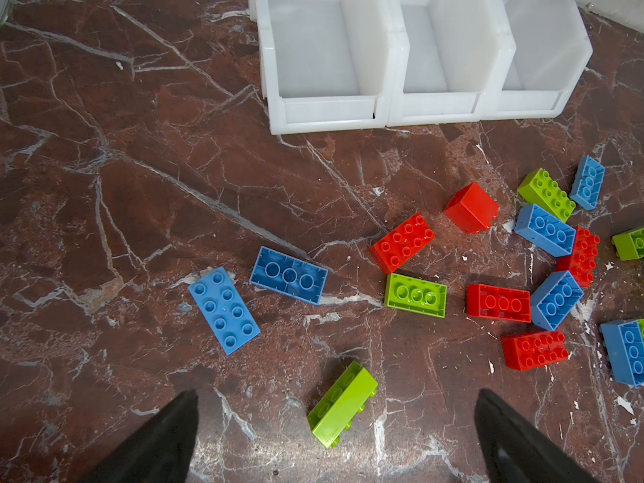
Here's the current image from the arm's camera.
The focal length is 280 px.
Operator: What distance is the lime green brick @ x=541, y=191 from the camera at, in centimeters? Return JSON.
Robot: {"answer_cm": 34.1}
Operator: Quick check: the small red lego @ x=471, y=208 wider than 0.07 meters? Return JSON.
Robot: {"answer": false}
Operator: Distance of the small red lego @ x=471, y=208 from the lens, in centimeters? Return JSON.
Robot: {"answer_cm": 29.9}
